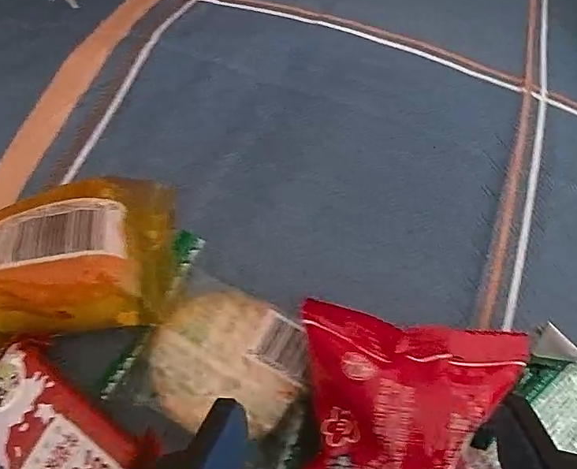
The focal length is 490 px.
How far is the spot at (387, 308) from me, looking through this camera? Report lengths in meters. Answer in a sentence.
Its depth is about 0.180 metres.
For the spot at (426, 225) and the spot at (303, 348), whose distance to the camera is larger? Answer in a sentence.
I think the spot at (426, 225).
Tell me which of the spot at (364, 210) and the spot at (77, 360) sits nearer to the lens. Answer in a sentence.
The spot at (77, 360) is nearer the lens.
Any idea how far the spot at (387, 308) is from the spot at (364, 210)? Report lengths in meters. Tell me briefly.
Close to 0.042 metres.
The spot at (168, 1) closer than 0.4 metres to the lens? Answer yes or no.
Yes
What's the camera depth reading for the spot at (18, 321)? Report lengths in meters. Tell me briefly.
Maybe 0.153 metres.
